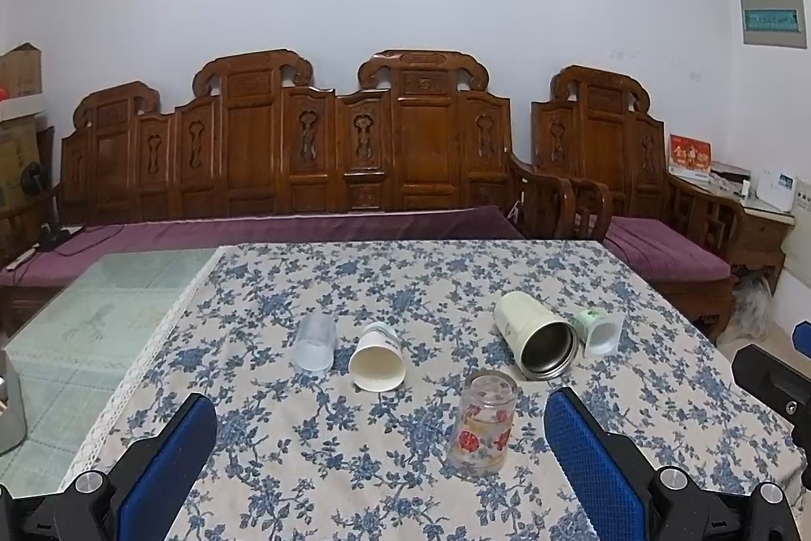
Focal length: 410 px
**Question:** Estimate the frosted cup located at 317,336's real width, not how big it looks in the image. Reply in plain English.
**Answer:** The physical width of the frosted cup located at 317,336 comes out to 5.5 cm.

**Question:** How long is the frosted cup located at 317,336 in reality? Reply in plain English.
**Answer:** The length of the frosted cup located at 317,336 is about 8.9 cm.

**Question:** Which of the blue floral cloth located at 324,518 or the white paper cup located at 376,366 is the shorter distance from the camera? Reply in plain English.
**Answer:** Comparing how far the blue floral cloth located at 324,518 and the white paper cup located at 376,366 are from the camera, the nearer is the blue floral cloth.

**Question:** Along the viewing direction, how far away is the frosted cup located at 317,336? Reply in plain English.
**Answer:** The camera's distance to the frosted cup located at 317,336 comes out to 54.1 cm.

